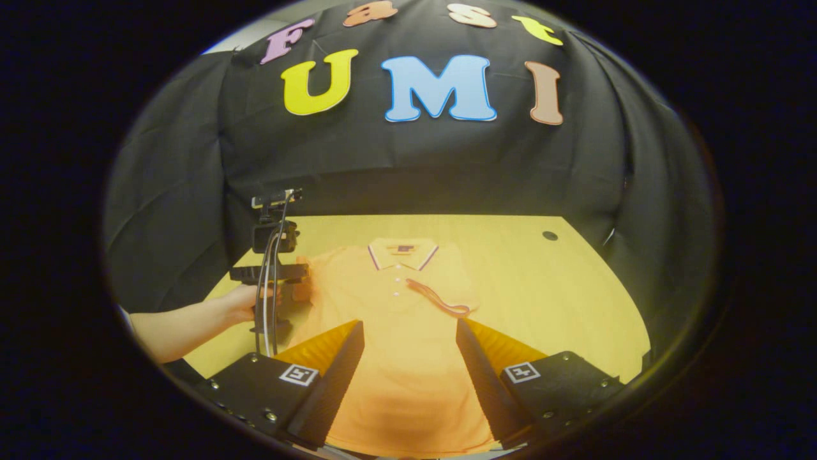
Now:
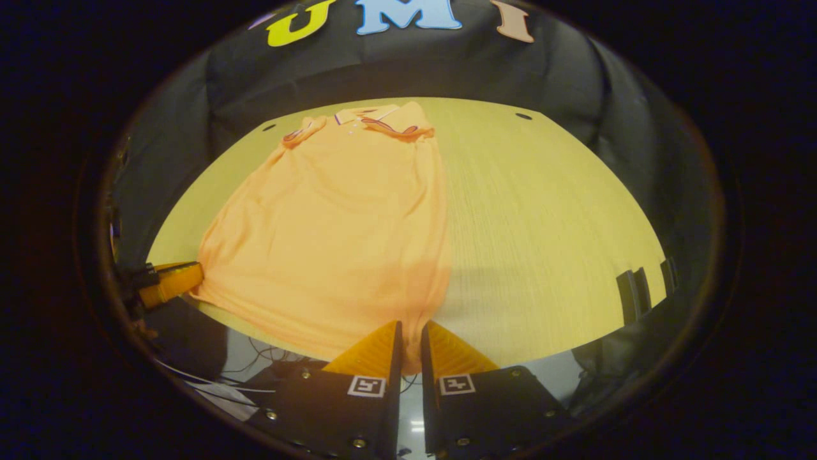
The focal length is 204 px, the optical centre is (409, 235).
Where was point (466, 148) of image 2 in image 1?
[505, 317]
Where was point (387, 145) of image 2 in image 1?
[436, 320]
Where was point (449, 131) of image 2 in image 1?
[489, 290]
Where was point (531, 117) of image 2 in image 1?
[557, 236]
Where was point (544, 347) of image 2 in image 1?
out of view
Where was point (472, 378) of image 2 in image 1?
on the gripper
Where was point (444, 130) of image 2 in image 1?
[484, 287]
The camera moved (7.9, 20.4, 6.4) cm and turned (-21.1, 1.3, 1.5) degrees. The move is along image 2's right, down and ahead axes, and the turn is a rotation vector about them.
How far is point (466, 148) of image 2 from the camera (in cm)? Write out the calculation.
In image 1: (505, 317)
Lens distortion: too large to triangulate
Estimated depth ≈ 30.1 cm
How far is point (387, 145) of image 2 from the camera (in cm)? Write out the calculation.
In image 1: (436, 320)
Lens distortion: too large to triangulate
Estimated depth ≈ 30.2 cm
